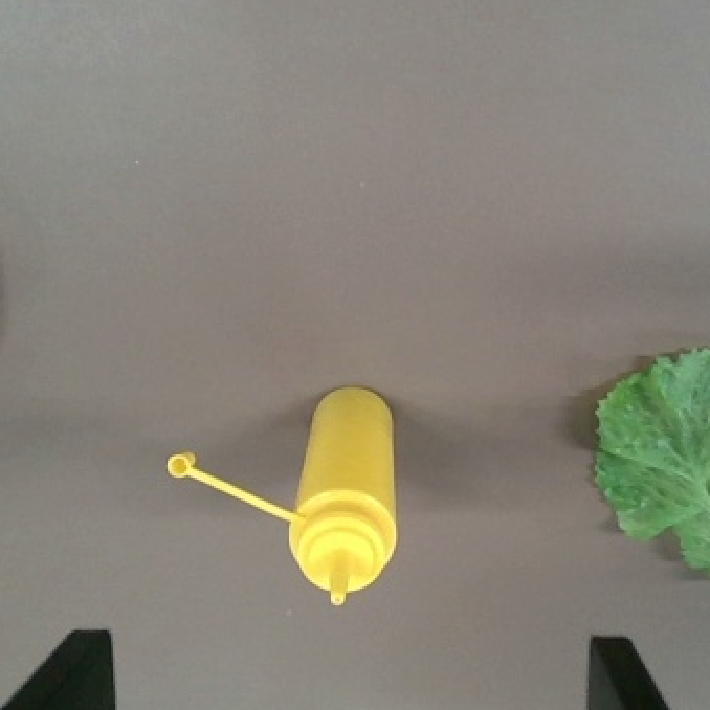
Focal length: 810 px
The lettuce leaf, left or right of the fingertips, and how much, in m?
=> Best guess: 0.177 m to the right.
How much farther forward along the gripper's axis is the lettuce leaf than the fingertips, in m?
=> Approx. 0.304 m.
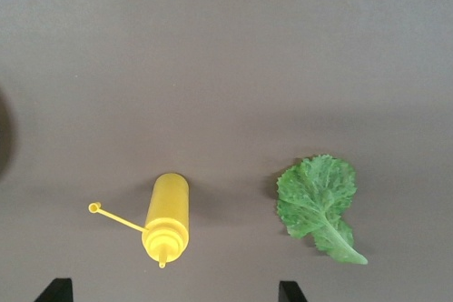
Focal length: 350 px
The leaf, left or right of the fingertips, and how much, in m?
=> Best guess: 0.169 m to the right.
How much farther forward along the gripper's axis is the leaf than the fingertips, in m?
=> Approx. 0.304 m.
